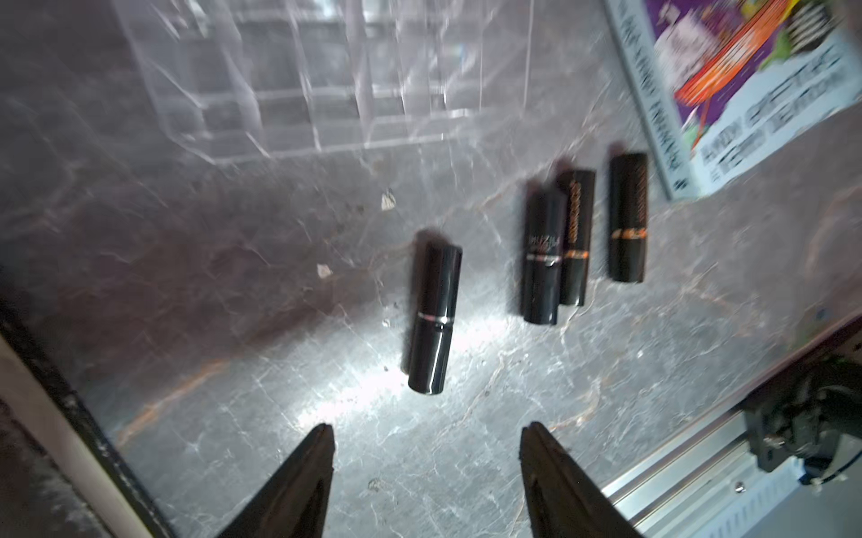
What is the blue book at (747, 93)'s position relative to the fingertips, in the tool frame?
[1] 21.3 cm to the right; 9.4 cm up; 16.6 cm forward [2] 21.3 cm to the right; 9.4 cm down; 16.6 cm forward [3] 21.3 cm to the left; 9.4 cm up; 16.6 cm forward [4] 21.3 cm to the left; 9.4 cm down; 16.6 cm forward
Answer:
1
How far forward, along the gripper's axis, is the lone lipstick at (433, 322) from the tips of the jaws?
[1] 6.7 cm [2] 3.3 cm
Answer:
1
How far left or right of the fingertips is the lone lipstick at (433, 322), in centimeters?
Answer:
0.3 cm to the right.
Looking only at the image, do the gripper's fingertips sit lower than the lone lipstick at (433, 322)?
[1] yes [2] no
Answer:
1
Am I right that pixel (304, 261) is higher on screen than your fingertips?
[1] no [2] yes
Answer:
2
